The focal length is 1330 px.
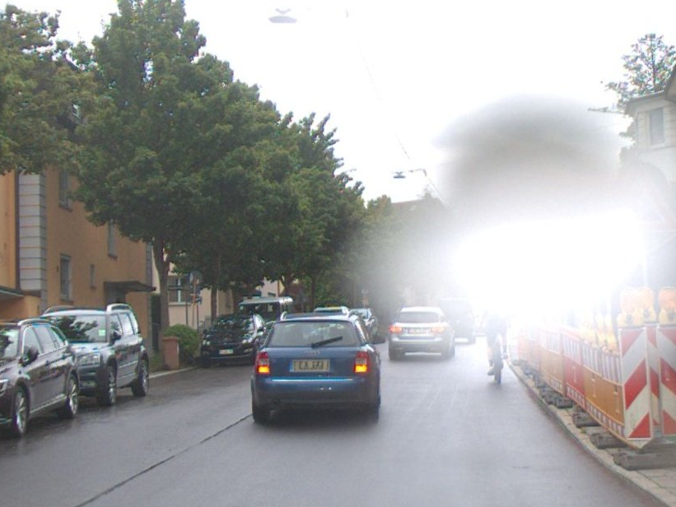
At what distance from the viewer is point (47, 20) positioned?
81.3 ft

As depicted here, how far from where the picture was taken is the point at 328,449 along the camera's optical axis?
47.1 feet

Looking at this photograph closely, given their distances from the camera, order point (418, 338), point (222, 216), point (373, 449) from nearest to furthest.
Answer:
point (373, 449), point (418, 338), point (222, 216)

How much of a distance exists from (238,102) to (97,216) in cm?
509

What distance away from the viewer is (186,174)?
129 ft

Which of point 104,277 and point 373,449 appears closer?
point 373,449

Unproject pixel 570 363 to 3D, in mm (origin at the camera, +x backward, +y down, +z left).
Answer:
(-19075, 1520, -3359)

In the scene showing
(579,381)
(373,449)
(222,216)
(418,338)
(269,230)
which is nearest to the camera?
(373,449)

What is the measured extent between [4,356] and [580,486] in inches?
362

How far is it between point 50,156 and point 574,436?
11.4 meters

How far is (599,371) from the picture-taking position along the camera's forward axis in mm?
16141

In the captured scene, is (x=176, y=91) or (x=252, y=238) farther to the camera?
(x=252, y=238)

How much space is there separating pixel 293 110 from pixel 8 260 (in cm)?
1856

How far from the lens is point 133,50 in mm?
38459

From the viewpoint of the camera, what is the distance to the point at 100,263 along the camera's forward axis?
148 ft

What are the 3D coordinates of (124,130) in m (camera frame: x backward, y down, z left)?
(-38.44, -3.33, 6.08)

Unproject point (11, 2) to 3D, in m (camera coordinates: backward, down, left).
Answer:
(-22.42, -3.94, 5.39)

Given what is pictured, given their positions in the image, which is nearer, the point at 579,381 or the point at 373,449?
the point at 373,449

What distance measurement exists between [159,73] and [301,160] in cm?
1626

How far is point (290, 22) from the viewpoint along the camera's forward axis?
83.8 feet

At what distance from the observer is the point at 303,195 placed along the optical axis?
48.6m

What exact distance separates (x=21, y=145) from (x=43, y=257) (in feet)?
58.3

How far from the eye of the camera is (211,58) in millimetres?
40087
